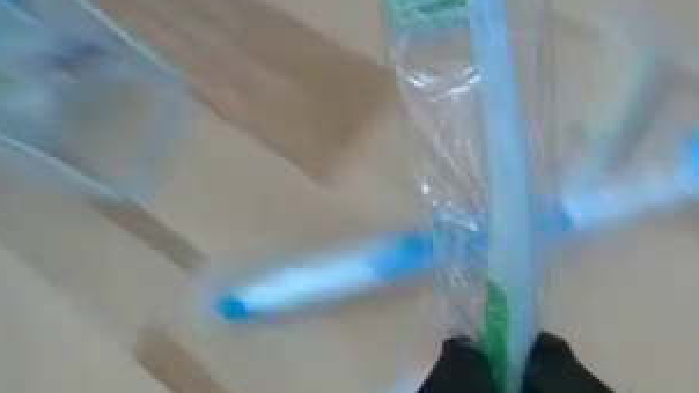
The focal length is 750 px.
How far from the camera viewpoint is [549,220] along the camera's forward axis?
8.93 inches

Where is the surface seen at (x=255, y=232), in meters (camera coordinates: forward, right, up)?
(0.266, -0.032, -0.013)

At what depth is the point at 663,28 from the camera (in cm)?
23.3

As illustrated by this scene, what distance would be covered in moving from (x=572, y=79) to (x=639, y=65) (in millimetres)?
21

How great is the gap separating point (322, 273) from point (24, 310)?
0.412 feet

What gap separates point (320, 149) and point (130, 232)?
3.10 inches

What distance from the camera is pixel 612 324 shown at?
8.27 inches

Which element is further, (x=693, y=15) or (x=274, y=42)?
(x=274, y=42)

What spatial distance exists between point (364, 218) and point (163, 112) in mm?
98

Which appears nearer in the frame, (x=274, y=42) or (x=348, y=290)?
(x=348, y=290)

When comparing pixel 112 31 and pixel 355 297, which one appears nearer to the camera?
pixel 355 297

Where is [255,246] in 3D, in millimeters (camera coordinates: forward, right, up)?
(264, -32, -18)

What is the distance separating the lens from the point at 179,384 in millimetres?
258

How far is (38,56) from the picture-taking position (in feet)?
1.032

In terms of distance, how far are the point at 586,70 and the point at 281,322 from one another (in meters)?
0.130

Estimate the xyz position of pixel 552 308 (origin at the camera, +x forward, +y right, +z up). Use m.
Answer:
(0.218, 0.061, -0.034)

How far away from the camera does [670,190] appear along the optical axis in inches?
8.48

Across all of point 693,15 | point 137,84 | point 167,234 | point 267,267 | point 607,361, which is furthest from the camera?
point 137,84

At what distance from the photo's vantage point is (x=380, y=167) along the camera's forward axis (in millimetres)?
255

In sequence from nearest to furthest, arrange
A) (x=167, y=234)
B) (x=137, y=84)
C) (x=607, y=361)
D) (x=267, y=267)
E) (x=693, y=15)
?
(x=607, y=361) → (x=693, y=15) → (x=267, y=267) → (x=167, y=234) → (x=137, y=84)

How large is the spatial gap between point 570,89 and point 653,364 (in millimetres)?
91

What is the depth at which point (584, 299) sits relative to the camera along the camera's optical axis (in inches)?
8.48

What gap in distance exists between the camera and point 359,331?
23.9cm
